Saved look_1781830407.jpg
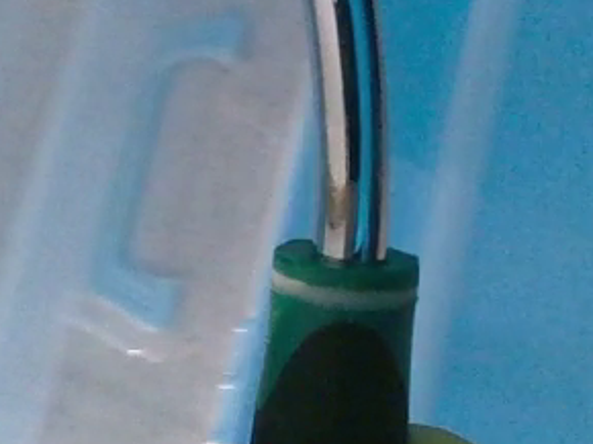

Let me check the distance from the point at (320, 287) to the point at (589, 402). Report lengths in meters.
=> 0.19 m
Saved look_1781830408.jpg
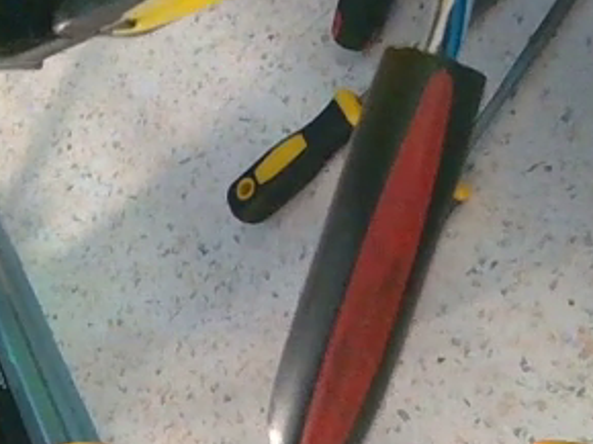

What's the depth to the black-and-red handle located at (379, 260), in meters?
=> 0.11 m
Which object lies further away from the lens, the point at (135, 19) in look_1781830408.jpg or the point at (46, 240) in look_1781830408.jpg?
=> The point at (46, 240) in look_1781830408.jpg
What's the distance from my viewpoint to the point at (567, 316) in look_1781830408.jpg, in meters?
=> 0.21 m
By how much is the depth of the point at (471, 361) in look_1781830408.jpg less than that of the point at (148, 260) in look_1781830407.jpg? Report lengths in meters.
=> 0.10 m
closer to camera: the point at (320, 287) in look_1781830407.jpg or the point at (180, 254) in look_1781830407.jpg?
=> The point at (320, 287) in look_1781830407.jpg
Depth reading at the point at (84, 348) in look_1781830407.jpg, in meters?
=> 0.34 m
